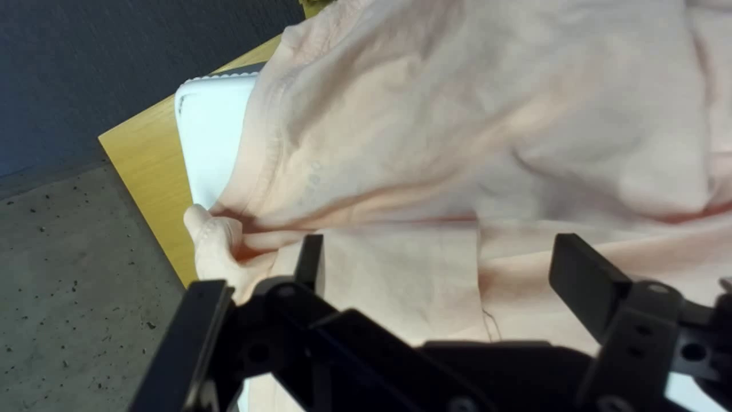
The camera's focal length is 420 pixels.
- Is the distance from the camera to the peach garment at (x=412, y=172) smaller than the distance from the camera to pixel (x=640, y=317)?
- No.
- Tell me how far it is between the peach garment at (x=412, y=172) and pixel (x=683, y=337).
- My estimate is 128 mm.
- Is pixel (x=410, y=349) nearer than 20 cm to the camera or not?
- Yes.
